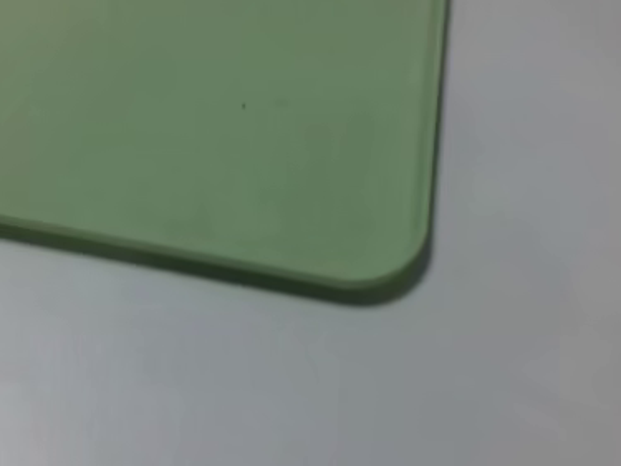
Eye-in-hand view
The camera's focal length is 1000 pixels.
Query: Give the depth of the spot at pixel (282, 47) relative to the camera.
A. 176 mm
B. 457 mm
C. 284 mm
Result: B.
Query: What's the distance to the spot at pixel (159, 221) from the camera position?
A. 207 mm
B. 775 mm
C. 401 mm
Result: C.
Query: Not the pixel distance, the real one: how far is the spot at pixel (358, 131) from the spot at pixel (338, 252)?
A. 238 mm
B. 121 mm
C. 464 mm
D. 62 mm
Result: D.
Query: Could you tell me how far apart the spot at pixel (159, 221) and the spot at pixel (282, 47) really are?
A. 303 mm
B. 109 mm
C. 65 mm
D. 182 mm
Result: B.
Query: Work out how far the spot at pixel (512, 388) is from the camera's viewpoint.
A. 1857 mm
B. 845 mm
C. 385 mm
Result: C.
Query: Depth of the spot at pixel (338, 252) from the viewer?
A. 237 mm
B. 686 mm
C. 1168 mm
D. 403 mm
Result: D.
